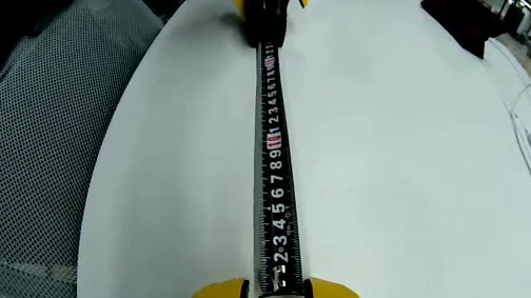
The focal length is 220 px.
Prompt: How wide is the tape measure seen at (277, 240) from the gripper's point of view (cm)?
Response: 2.4cm

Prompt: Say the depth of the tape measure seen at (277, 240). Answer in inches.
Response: 5.0in

